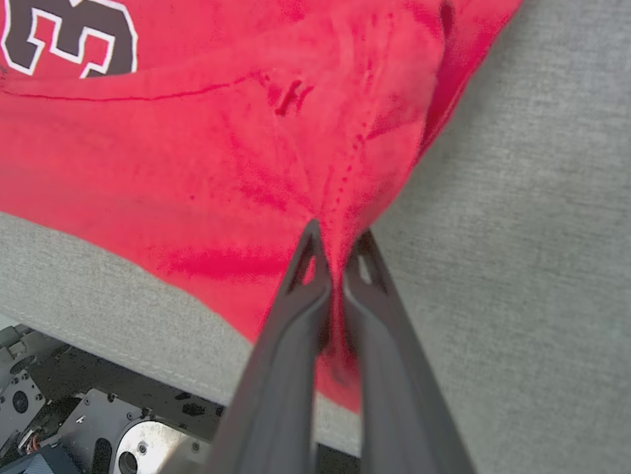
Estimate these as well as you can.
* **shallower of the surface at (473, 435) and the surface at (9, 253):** the surface at (473, 435)
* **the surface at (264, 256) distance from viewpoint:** 15.6 cm
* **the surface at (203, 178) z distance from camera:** 15.9 cm
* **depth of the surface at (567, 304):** 13.2 cm
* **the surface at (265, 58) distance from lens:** 14.4 cm
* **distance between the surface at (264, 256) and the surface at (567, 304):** 10.5 cm
